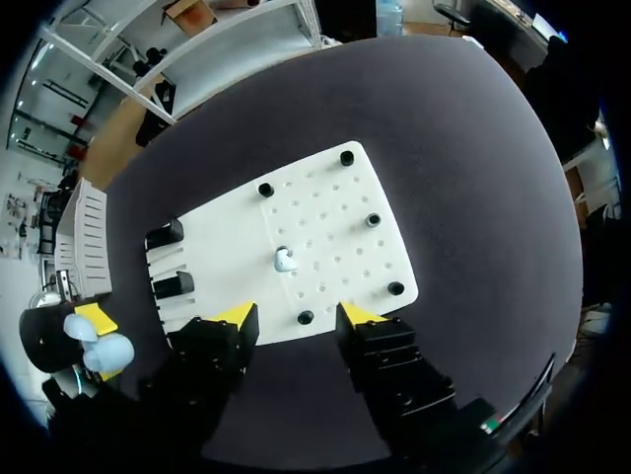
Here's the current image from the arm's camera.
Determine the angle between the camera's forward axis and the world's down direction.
11°
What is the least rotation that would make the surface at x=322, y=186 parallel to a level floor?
0°
